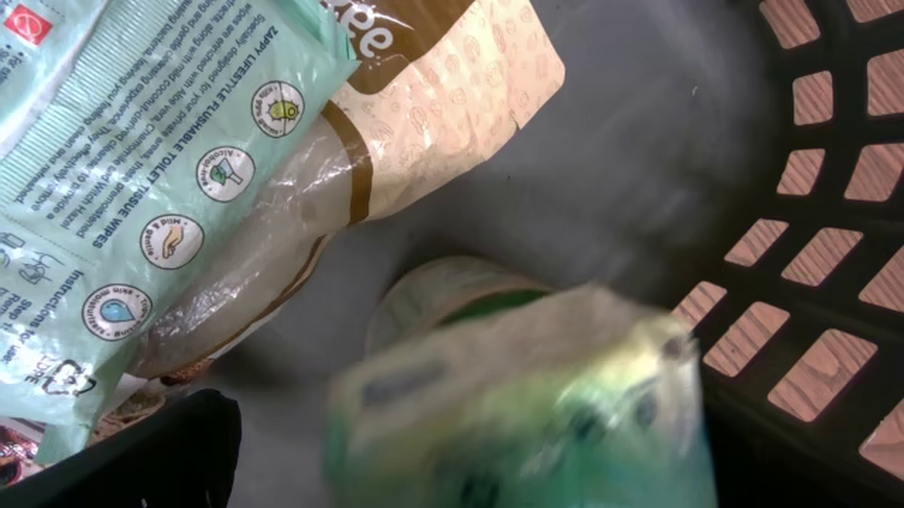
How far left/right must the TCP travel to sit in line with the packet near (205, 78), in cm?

left: 5.3 cm

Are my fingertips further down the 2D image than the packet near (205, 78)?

yes

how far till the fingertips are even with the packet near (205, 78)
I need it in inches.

1.4 in

